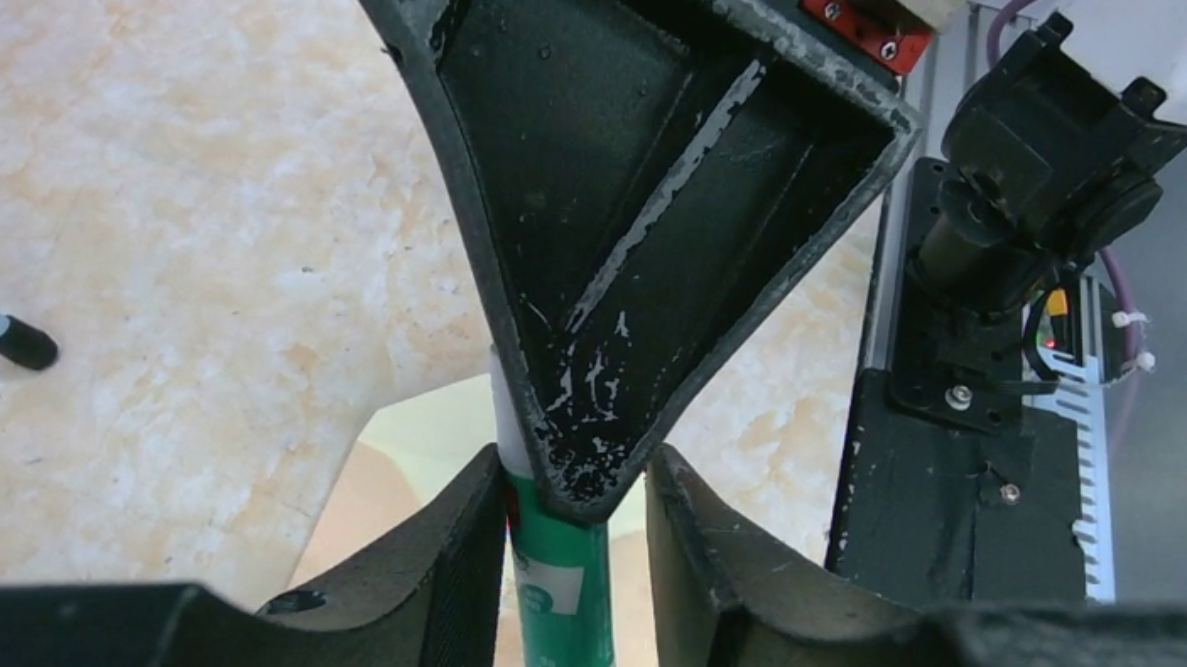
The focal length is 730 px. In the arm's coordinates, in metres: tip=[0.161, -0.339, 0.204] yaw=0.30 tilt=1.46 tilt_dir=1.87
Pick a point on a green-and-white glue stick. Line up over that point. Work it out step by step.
Green-and-white glue stick: pixel (558, 549)
Spot straight below the gripper: (577, 462)
Gap right in the picture ≈ -0.003 m
Gap up in the picture ≈ -0.020 m
Picture right, in the arm's axes = (cos(yaw), sin(yaw)) = (cos(0.30), sin(0.30)) = (0.955, 0.296)
Picture up, in the arm's axes = (-sin(yaw), cos(yaw)) = (-0.296, 0.955)
Move = gap right × picture right + gap up × picture up = -0.003 × (0.955, 0.296) + (-0.020) × (-0.296, 0.955) = (0.003, -0.020) m
Goal = tip + move = (0.161, -0.339) + (0.003, -0.020) = (0.164, -0.359) m
Length of the move = √(0.003² + (-0.020)²) = 0.02022 m
Lined up already (within 0.02 m)? 0.02022 ≥ 0.02, so no
